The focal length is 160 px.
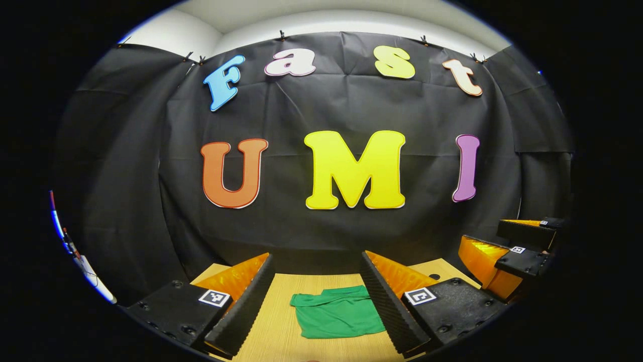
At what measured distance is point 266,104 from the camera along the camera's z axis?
445mm

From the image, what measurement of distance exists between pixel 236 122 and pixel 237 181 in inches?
8.77

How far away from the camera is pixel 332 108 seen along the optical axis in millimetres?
451

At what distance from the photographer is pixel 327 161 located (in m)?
0.47

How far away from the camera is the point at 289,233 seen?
501 millimetres

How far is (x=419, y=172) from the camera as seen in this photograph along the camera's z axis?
1.583ft

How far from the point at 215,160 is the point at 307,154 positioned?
0.32m

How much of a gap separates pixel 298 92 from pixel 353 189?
399mm

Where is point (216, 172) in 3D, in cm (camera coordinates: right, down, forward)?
(-35.0, -3.8, 46.8)

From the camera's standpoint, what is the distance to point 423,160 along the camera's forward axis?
47.4 centimetres

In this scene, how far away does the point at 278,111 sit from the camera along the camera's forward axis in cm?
45.2

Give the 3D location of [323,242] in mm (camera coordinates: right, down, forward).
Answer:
(15, 227, 505)

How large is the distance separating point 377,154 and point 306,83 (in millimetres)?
356

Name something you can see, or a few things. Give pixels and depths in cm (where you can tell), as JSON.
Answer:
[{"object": "wooden table", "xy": [281, 327]}, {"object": "black cloth wall", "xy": [352, 110], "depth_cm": 45.3}, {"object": "green shirt", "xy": [337, 315]}]

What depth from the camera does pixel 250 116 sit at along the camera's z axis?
17.59 inches
